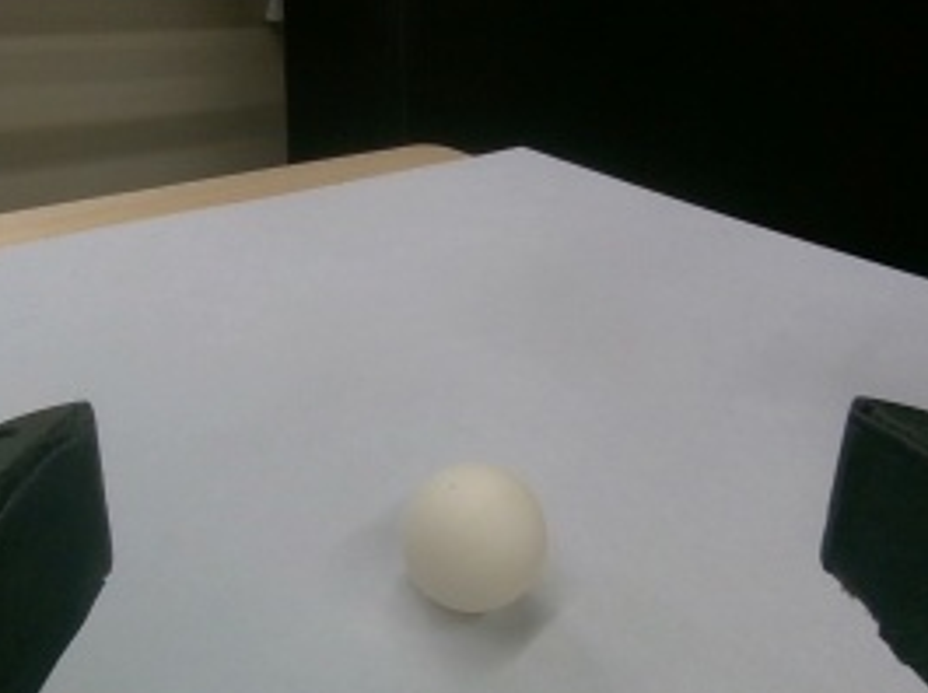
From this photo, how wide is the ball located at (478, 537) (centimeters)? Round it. 4
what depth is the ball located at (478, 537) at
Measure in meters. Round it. 0.19
